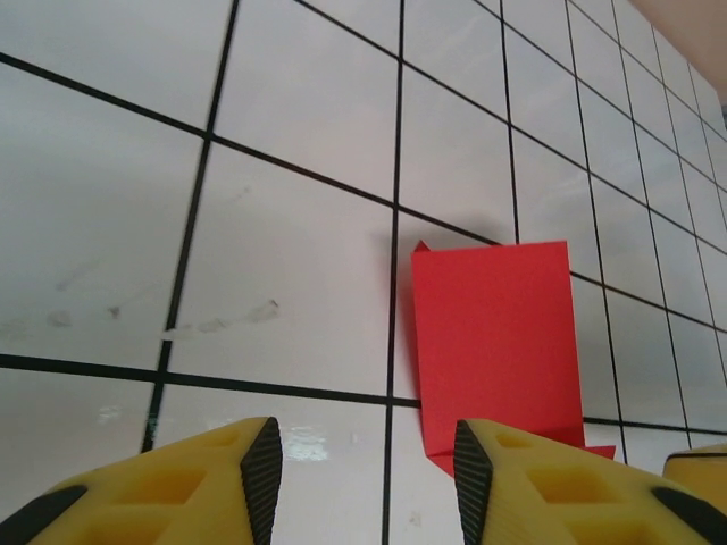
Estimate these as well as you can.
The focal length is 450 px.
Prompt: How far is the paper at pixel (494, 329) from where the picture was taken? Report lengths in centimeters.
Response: roughly 22.1 cm

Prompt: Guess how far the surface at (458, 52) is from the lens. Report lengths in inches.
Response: roughly 12.2 in

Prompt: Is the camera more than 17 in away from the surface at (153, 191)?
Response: no

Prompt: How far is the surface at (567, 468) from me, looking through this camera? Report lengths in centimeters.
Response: roughly 7.0 cm

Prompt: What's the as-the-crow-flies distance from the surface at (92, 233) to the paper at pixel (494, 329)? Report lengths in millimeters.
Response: roughly 177 mm

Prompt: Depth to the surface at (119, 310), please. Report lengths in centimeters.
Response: roughly 15.4 cm

